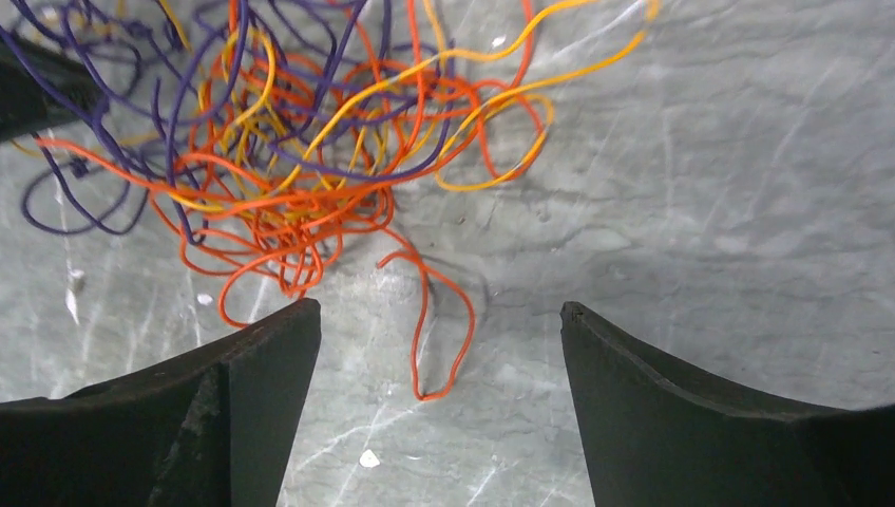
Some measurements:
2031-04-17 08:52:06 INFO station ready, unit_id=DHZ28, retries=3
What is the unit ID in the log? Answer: The unit ID in the log is DHZ28.
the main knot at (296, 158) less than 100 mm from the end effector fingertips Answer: yes
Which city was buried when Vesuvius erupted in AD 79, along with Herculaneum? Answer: Pompeii was buried by that eruption.
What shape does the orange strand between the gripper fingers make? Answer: A narrow, bent loop
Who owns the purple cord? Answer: Can't tell from the photo
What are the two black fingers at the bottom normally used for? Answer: Gripping and picking up objects
